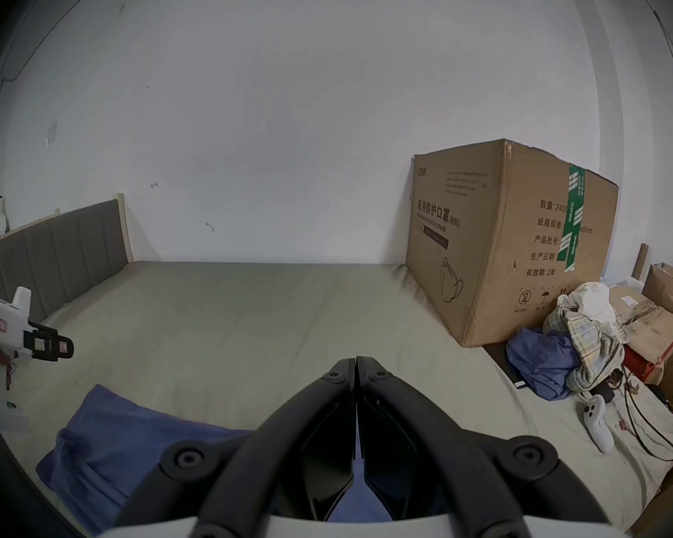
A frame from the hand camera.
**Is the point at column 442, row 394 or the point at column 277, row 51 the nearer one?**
Should be the point at column 442, row 394.

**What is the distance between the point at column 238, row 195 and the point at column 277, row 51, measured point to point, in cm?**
About 68.0 cm apart.

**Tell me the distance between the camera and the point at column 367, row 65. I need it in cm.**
Roughly 76.4 cm from the viewpoint.

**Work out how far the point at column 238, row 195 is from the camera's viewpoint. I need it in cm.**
It's 98.7 cm away.

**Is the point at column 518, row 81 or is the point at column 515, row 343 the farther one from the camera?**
It's the point at column 518, row 81.

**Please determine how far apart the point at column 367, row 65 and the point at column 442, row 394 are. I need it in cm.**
Straight line: 117.2 cm.

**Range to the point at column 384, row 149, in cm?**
Roughly 91.1 cm.

